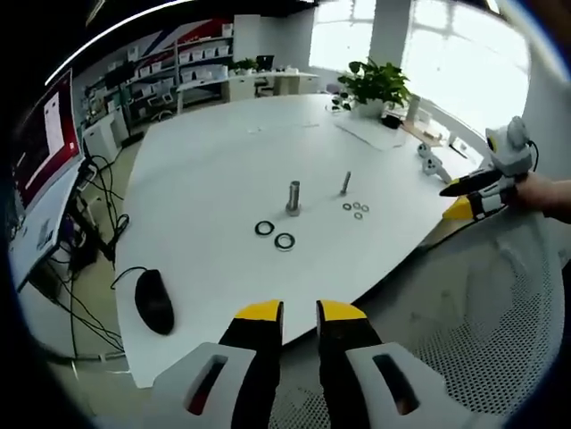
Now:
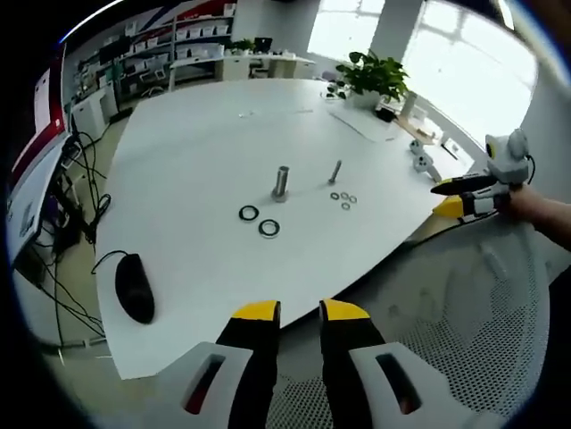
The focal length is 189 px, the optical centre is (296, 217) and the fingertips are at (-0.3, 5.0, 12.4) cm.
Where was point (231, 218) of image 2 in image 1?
[246, 233]
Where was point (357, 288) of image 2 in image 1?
[374, 295]
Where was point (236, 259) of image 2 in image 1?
[253, 272]
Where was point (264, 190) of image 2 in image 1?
[278, 206]
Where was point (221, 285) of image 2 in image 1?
[239, 297]
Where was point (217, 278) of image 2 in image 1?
[234, 290]
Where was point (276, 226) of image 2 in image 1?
[291, 239]
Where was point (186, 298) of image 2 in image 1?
[205, 309]
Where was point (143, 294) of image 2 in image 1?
[163, 307]
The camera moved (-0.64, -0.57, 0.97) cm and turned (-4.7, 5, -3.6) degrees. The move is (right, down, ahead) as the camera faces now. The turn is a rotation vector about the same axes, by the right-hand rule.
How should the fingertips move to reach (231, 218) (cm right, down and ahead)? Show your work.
Match in image 1: (246, 233)
Lens distortion: small
Without the rotation = (246, 233) rotated by (4.7, -5, 3.6) degrees = (228, 214)
Disparity in y = 214 − 218 = -4 px, too small to triangulate
Depth ≈ 31.0 cm
Right of the camera ≈ -11.2 cm
Down from the camera ≈ 0.2 cm
Offset = (right, down, depth) − fingertips = (-11.2, 0.2, 31.0) − (-0.3, 5.0, 12.4) = (-10.9, -4.8, 18.6) cm
Would the fingertips close on that exact spot? no
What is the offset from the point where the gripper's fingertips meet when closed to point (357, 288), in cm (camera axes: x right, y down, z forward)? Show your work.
Match in image 1: (374, 295)
Lens distortion: too large to triangulate
Depth ≈ 28.3 cm
Right of the camera ≈ 9.9 cm
Down from the camera ≈ 11.6 cm
Offset = (right, down, depth) − fingertips = (9.9, 11.6, 28.3) − (-0.3, 5.0, 12.4) = (10.2, 6.6, 15.9) cm
Would the fingertips close on that exact spot? no
